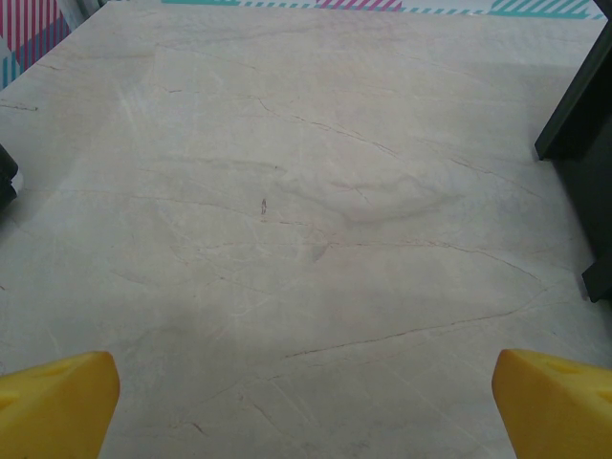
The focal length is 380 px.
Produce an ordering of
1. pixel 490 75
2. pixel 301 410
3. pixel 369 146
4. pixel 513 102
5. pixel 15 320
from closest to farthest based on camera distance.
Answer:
pixel 301 410 < pixel 15 320 < pixel 369 146 < pixel 513 102 < pixel 490 75

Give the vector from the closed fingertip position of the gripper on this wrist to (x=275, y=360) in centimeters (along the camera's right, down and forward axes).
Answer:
(-1.1, 1.6, 5.5)

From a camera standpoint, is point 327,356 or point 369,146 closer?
point 327,356

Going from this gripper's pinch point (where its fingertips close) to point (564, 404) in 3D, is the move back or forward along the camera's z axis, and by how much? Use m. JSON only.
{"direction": "back", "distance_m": 0.023}

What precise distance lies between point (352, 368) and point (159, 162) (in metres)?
0.164

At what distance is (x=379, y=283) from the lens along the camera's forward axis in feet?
0.555

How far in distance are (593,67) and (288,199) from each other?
0.159 metres

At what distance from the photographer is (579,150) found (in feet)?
0.629

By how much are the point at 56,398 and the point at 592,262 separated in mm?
210

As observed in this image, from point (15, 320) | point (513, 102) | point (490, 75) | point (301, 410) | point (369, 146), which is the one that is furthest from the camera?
point (490, 75)

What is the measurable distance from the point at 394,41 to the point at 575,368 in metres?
0.305

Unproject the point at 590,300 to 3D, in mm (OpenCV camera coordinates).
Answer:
(125, 30, 159)

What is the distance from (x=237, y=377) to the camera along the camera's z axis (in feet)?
0.474

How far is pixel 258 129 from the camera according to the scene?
0.799 feet

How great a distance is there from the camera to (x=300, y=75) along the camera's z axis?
0.937ft

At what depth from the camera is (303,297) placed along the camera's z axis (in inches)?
6.52

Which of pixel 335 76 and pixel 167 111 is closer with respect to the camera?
pixel 167 111

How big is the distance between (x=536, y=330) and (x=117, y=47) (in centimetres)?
37.1

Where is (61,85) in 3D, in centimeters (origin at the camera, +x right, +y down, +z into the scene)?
(-18.5, -11.2, 28.7)

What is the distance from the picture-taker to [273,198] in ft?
0.670

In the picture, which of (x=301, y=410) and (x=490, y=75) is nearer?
(x=301, y=410)

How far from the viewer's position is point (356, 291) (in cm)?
16.7

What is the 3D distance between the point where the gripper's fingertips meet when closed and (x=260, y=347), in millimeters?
62

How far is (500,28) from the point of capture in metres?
0.328

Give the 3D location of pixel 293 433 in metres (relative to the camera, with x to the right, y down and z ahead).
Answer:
(-0.003, 0.072, 0.132)

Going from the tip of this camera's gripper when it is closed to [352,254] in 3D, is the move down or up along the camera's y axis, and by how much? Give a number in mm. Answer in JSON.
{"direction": "up", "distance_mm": 24}

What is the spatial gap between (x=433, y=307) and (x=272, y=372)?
0.241 feet
